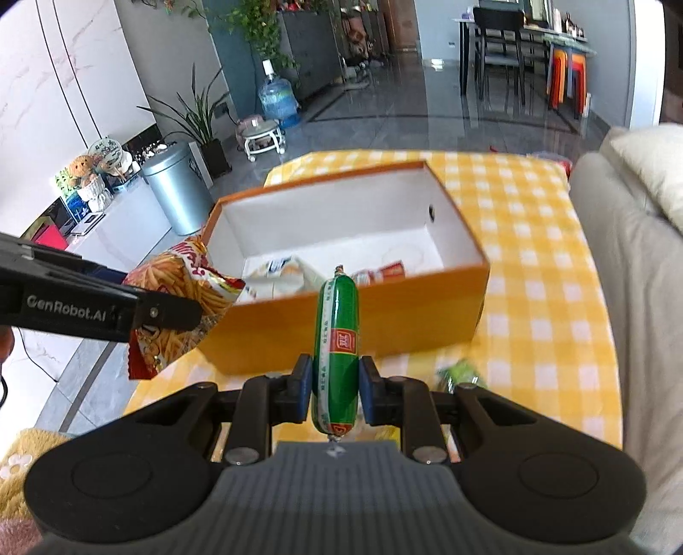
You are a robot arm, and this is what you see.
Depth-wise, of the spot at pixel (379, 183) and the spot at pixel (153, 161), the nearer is the spot at pixel (379, 183).
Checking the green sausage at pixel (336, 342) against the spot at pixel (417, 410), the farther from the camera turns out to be the green sausage at pixel (336, 342).
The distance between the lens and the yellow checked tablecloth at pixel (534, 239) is 416 mm.
